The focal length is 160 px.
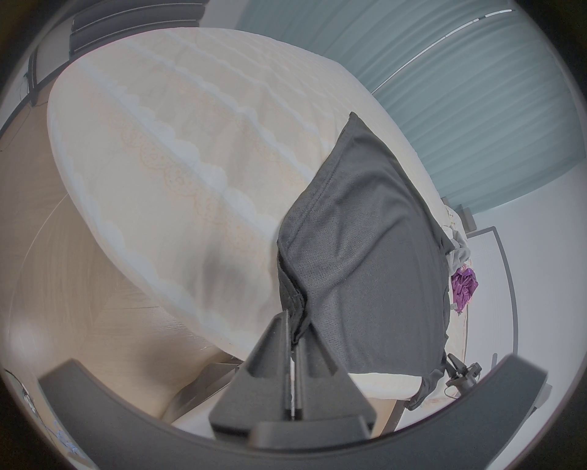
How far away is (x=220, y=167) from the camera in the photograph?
10.6 centimetres

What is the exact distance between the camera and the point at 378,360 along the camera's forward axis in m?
0.131

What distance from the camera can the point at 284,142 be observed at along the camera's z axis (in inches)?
5.93

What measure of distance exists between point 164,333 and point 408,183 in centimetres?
78.0

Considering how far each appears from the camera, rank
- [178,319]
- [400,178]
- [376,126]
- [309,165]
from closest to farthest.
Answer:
[178,319], [309,165], [400,178], [376,126]

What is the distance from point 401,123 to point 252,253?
1743 millimetres

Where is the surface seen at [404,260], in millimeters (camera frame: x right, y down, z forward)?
(173, 39, 212)

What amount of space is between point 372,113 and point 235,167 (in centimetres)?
65.0

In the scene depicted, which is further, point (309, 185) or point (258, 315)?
point (309, 185)

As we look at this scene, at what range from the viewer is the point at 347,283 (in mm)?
137

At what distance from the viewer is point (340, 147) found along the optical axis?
20.7cm

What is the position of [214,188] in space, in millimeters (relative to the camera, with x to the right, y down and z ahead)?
(-53, -32, 100)

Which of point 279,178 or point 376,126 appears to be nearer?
point 279,178

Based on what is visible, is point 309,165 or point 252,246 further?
point 309,165

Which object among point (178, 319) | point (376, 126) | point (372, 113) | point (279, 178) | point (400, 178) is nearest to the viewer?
point (178, 319)

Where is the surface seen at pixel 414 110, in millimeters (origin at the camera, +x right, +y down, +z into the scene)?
(1062, -1082, 943)

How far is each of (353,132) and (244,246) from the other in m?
0.285

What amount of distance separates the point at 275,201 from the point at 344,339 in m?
0.131

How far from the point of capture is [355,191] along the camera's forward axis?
0.610 feet

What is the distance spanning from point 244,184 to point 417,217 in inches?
15.58

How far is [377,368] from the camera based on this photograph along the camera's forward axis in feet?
0.419

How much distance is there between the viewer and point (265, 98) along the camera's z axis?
0.158 metres

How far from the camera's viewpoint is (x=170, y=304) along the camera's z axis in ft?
0.265
